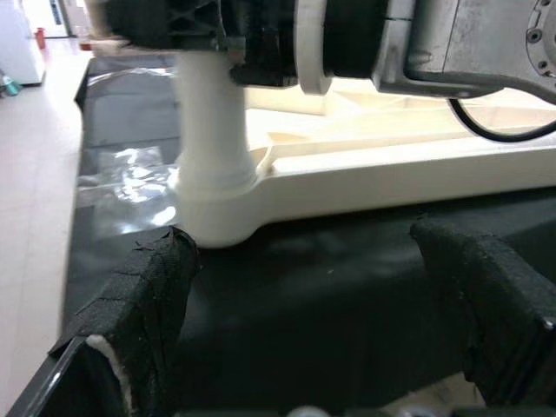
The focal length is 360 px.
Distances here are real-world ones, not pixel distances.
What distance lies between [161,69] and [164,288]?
0.677 meters

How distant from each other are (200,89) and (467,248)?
0.476 feet

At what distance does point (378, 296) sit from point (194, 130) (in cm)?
14.1

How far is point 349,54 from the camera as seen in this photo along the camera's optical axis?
14.4 cm

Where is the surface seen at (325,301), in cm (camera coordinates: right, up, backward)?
(2.6, -5.1, -19.8)

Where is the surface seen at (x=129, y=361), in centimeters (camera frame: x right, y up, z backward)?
(-2.8, -2.8, -6.5)

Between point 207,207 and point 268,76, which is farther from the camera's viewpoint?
point 207,207

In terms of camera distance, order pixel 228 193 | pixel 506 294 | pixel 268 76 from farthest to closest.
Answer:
1. pixel 228 193
2. pixel 268 76
3. pixel 506 294

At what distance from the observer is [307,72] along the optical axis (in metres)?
0.148

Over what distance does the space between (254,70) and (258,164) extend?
76mm

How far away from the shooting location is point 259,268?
0.209m

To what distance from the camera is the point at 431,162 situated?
24.6cm

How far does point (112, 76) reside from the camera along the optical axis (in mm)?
598

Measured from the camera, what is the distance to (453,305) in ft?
0.274

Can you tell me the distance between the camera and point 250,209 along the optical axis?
0.721 ft

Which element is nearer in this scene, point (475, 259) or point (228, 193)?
point (475, 259)

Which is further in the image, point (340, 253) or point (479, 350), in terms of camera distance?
point (340, 253)

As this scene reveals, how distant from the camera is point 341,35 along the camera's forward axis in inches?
5.46

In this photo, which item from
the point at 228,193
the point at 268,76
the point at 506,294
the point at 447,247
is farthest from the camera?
the point at 228,193

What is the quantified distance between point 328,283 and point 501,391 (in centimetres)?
13.6

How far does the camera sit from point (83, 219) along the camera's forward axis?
24.8cm

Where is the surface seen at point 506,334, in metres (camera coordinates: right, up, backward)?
(0.043, -0.023, -0.066)

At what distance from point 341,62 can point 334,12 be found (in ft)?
0.063
